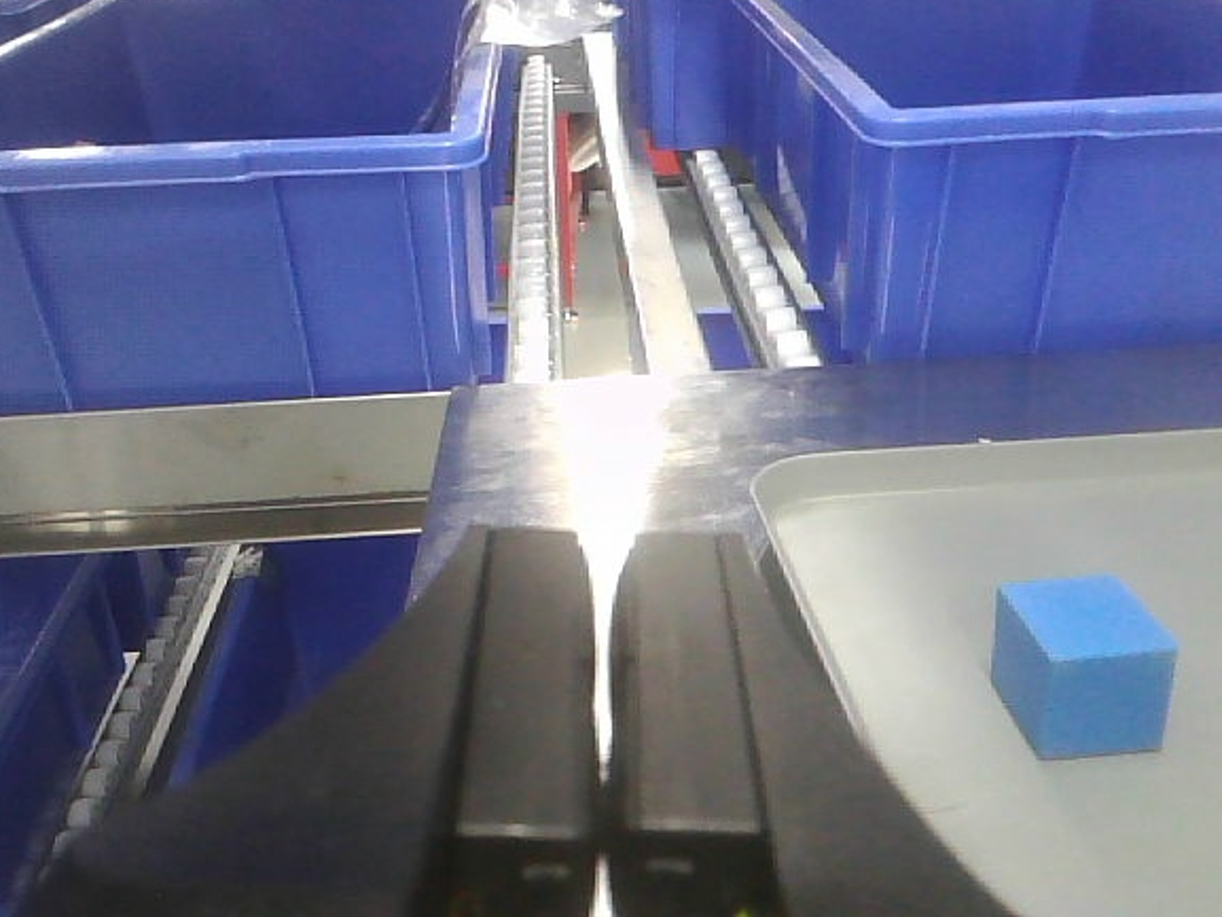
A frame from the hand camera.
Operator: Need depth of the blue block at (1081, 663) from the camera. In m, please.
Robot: 0.260 metres
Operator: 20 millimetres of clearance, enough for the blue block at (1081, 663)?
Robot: no
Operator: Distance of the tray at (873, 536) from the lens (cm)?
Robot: 41.0 centimetres
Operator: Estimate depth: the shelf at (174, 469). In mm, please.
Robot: 620 millimetres
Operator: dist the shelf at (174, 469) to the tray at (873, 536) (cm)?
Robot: 40.9 centimetres
